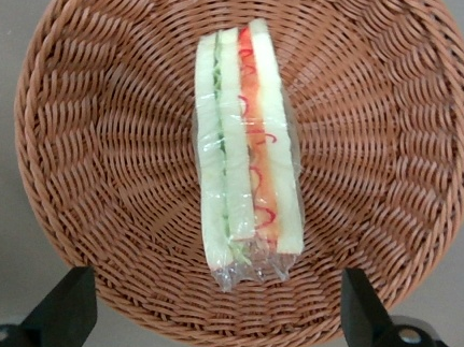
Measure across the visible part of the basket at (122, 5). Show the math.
Physical size ≈ 28.9 cm
Edges: (45, 233), (450, 16)
Size in pixels = √((450 − 45)² + (233 − 16)²) = 459 px
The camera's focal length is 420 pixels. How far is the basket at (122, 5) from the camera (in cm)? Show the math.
Depth = focal length × physical size / size in pixels = 420 × 28.9 / 459 = 26.4 cm
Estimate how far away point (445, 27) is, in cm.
23.6
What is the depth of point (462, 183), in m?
0.258
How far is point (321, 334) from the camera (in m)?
0.290
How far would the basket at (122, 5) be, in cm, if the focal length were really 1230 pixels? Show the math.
Depth = focal length × physical size / size in pixels = 1230 × 28.9 / 459 = 77.4 cm
